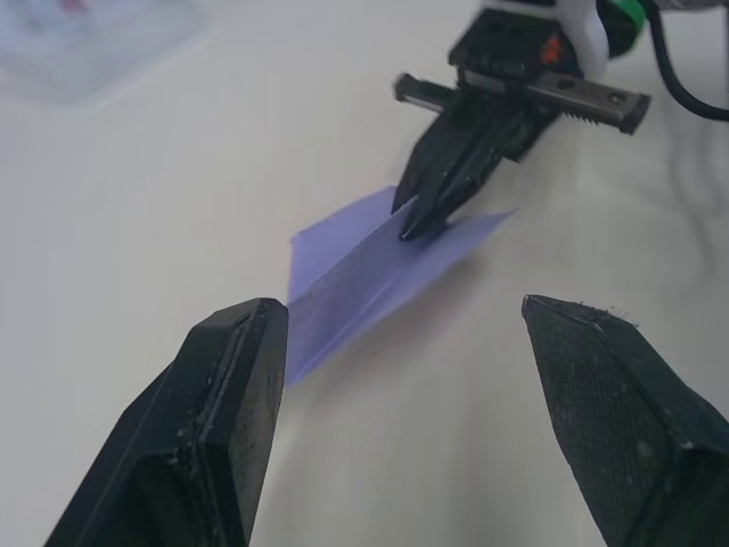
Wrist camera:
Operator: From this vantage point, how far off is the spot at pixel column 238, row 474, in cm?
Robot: The depth is 6.2 cm.
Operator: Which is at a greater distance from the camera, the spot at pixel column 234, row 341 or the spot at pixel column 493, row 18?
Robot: The farther one is the spot at pixel column 493, row 18.
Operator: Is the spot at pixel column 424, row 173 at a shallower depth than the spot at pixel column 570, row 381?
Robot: nope
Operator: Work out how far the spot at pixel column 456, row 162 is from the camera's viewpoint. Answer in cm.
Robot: The depth is 18.4 cm.
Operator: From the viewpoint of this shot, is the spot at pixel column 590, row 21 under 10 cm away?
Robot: nope
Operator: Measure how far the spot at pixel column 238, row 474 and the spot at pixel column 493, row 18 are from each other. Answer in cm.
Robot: Roughly 19.8 cm.
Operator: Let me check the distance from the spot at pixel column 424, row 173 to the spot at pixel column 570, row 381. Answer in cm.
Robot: roughly 12.4 cm
